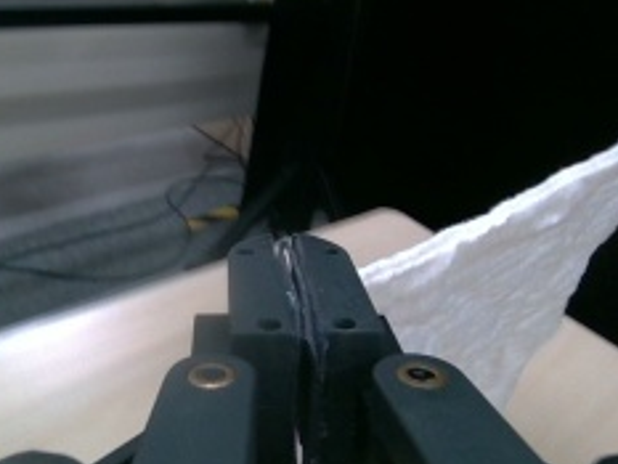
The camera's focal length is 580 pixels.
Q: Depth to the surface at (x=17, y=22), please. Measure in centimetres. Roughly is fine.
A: 113 cm
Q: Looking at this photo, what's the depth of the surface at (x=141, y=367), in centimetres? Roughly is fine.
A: 44 cm
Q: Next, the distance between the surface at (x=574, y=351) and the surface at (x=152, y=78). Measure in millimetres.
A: 1373 mm
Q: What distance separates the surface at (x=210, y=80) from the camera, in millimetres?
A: 1800 mm
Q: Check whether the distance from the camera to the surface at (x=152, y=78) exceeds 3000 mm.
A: No
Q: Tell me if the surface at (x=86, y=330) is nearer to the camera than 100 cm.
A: Yes
